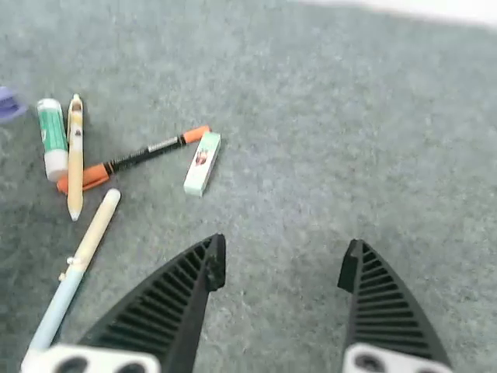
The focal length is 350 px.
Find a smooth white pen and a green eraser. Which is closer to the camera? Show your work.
Smooth white pen: at (78, 263), depth ≈ 26.5 cm
Green eraser: at (206, 155), depth ≈ 31.8 cm
Compare the depths: 26.5 < 31.8
Answer: smooth white pen
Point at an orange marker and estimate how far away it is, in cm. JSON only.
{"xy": [95, 175], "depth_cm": 30.1}
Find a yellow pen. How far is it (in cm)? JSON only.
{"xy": [74, 116], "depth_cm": 32.8}
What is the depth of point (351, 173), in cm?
33.0
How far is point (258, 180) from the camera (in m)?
0.318
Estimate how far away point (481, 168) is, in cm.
34.5
